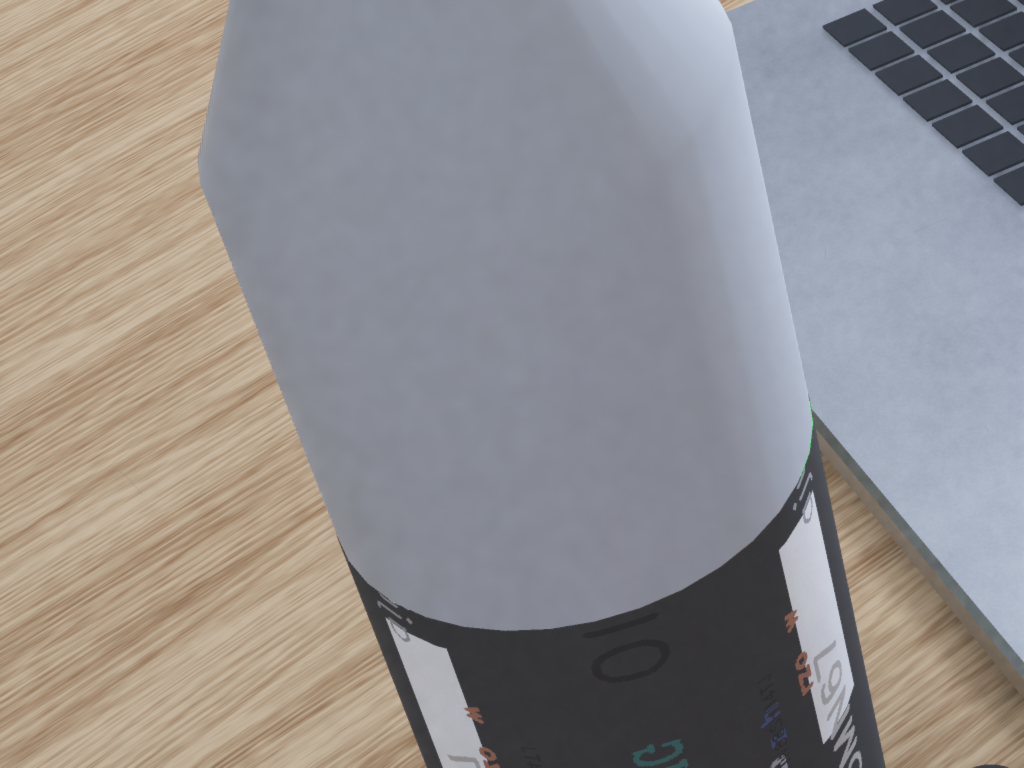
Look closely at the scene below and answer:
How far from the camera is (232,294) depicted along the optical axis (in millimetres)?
763

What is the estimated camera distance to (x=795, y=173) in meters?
0.719

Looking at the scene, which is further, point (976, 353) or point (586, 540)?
point (976, 353)

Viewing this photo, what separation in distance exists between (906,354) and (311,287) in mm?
323

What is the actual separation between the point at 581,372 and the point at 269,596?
1.011 feet

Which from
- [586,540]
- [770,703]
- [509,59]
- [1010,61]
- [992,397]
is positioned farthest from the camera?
[1010,61]

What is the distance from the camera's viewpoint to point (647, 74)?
1.119 ft

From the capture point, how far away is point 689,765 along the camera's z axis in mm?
406

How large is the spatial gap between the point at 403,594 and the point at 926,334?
0.289 meters

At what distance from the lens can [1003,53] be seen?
74.3cm

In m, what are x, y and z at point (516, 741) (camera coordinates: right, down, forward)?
(0.001, 0.062, 0.405)

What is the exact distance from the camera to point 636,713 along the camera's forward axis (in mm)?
396

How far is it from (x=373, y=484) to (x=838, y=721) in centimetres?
10.9

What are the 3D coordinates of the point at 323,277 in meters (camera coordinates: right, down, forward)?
(-0.028, -0.016, 0.345)

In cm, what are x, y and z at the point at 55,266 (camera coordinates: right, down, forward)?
(-15.8, -4.1, 80.3)

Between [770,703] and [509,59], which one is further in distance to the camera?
[770,703]

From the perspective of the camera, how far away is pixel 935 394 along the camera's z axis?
624 millimetres

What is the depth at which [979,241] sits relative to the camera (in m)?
0.671

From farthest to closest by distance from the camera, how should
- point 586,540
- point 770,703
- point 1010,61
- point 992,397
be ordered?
point 1010,61, point 992,397, point 770,703, point 586,540

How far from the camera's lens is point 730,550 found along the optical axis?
38.5 cm

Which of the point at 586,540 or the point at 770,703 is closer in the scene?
the point at 586,540

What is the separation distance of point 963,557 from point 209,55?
0.428 meters

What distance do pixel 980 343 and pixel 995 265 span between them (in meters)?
0.035
